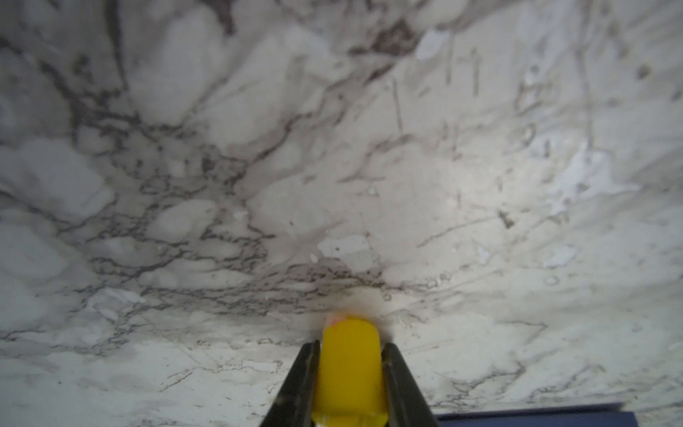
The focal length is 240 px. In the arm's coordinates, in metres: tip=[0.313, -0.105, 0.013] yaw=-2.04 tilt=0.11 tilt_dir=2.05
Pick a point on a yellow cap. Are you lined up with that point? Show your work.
Yellow cap: at (349, 369)
Spot straight below the gripper: (345, 344)
Offset right in the picture ≈ 0.003 m
Offset up in the picture ≈ 0.017 m (measured parallel to the ground, though from here the point appears below the landing spot)
Picture right, in the arm's axes = (cos(yaw), sin(yaw)) = (cos(-2.04), sin(-2.04)) = (-0.452, -0.892)
Picture up, in the arm's axes = (-sin(yaw), cos(yaw)) = (0.892, -0.452)
Move = offset right · picture right + offset up · picture up = 0.003 · (-0.452, -0.892) + 0.017 · (0.892, -0.452) = (0.014, -0.010) m
Target = tip + move = (0.313, -0.105) + (0.014, -0.010) = (0.327, -0.115) m
Length of the move = √(0.014² + (-0.010)²) = 0.017 m
Lined up (within 0.02 m)? 0.017 < 0.02, so yes
